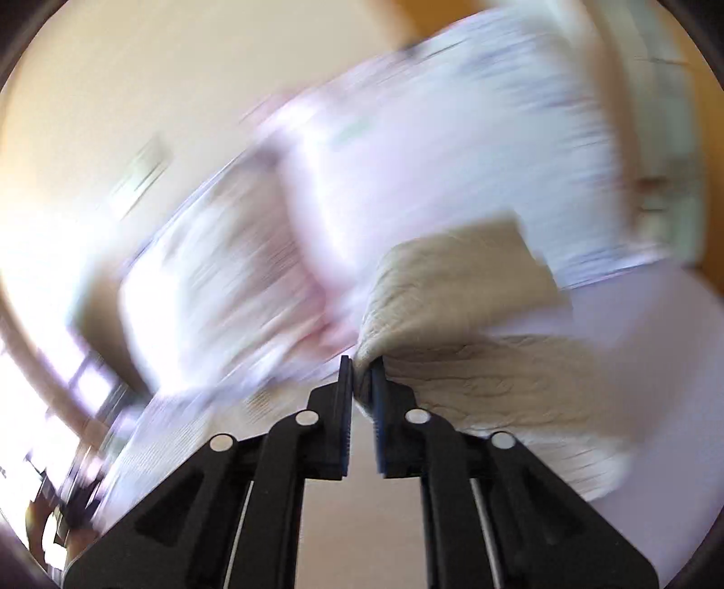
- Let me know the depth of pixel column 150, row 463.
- ~36.7 cm
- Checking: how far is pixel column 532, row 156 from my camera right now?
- ~20.0 cm
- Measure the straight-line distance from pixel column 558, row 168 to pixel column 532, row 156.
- ~3.1 cm
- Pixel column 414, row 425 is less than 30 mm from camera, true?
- no
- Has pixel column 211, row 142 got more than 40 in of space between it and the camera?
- no
